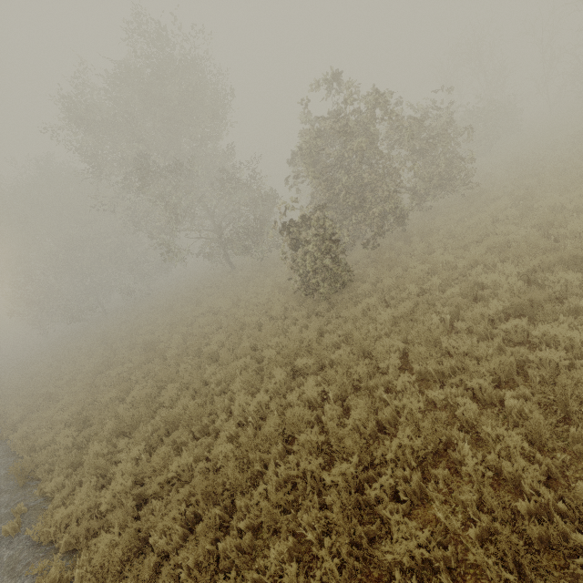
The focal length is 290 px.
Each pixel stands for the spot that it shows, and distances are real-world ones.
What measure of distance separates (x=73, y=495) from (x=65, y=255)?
32777 mm

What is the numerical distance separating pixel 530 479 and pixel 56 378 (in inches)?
894

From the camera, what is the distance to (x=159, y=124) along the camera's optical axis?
21938 millimetres

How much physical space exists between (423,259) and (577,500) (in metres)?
8.87

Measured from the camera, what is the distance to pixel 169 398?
940 cm

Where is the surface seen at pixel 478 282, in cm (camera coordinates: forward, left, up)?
(826, -530, 25)

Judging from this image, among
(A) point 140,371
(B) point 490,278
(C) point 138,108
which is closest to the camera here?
(B) point 490,278

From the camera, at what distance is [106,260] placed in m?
31.1

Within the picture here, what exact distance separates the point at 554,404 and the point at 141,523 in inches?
293

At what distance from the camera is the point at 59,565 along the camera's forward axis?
534 centimetres

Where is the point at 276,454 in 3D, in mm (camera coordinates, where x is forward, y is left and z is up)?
(5734, 296, -3199)

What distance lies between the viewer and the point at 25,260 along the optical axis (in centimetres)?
3111

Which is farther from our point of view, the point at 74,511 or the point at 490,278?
the point at 490,278

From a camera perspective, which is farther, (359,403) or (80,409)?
(80,409)

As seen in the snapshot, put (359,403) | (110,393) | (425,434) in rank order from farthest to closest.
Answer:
(110,393), (359,403), (425,434)

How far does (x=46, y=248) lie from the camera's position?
1244 inches

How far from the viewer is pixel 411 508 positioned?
4172 mm

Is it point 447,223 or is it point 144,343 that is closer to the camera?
point 447,223

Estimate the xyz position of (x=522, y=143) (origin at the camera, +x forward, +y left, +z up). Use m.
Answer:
(22.58, -17.89, 11.47)
